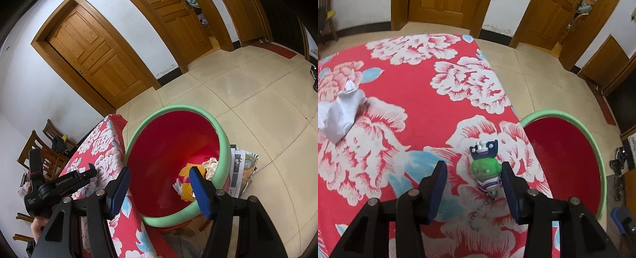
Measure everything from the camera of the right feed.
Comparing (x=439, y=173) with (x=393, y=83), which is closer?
(x=439, y=173)

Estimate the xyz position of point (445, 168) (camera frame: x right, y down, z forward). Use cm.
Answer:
(-2.6, 3.2, 11.4)

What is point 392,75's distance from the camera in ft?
0.536

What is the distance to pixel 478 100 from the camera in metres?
0.176

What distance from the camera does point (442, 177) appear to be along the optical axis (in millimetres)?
101

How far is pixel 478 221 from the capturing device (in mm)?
110

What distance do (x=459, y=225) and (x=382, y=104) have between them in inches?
5.88

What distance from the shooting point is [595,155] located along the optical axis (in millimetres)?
229

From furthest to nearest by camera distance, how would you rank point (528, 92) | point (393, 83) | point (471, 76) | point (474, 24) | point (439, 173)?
point (474, 24), point (528, 92), point (471, 76), point (393, 83), point (439, 173)

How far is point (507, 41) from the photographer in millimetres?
1363

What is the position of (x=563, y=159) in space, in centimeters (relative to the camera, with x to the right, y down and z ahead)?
(21.4, 7.6, 30.8)

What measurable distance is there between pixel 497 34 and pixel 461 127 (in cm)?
153.6

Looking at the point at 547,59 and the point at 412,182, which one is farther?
the point at 547,59

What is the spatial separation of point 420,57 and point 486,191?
20.3 centimetres

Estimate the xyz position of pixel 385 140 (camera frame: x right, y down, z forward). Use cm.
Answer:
(-9.1, 1.1, 12.3)

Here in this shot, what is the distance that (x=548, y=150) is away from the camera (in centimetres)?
32.2

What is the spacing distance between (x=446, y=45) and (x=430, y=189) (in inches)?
9.33

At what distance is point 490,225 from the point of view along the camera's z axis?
0.361 ft

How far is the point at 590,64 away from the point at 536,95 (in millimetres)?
1368

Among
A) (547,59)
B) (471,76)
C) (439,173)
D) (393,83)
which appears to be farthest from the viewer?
(547,59)

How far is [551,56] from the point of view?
1.701 meters

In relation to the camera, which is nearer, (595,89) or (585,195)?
(585,195)

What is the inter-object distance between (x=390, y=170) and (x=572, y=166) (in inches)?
14.21
